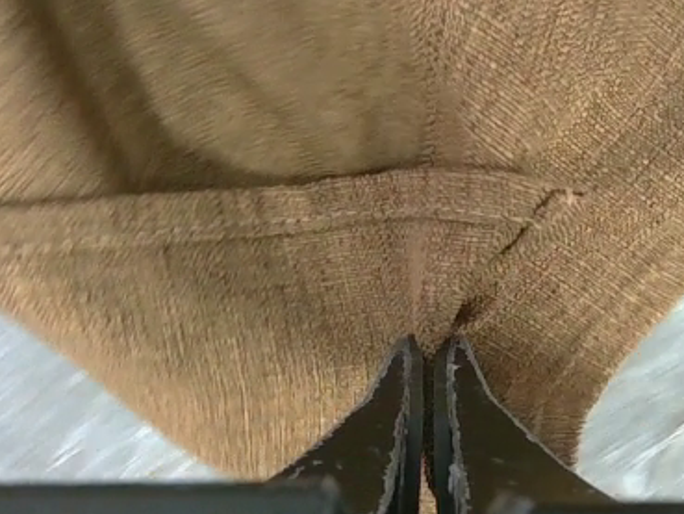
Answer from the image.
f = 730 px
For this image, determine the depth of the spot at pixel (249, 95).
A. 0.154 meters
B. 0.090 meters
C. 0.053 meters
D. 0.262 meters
A.

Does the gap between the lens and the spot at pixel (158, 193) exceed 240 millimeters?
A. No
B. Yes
A.

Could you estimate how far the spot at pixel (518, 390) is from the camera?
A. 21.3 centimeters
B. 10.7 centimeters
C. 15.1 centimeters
C.

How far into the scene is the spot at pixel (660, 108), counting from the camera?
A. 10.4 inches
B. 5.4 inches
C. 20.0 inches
B.

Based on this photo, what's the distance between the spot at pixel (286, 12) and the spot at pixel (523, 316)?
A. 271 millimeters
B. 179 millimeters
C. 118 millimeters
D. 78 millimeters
D.

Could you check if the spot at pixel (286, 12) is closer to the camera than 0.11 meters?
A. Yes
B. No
B.

